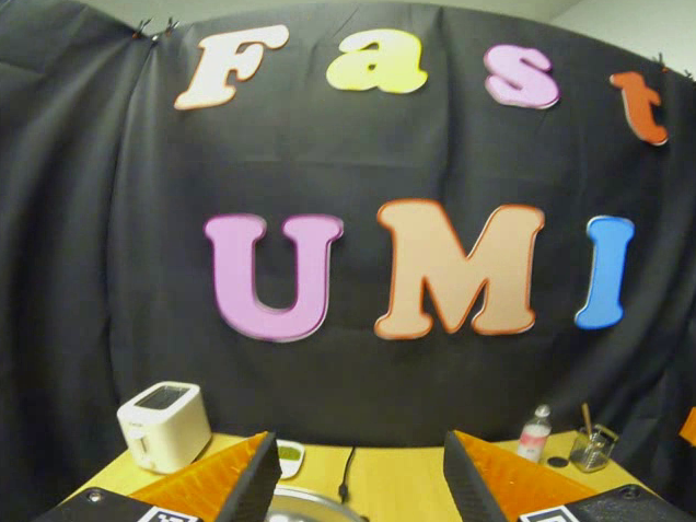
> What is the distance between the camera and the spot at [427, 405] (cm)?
The estimated depth of the spot at [427, 405] from the camera is 69 cm.
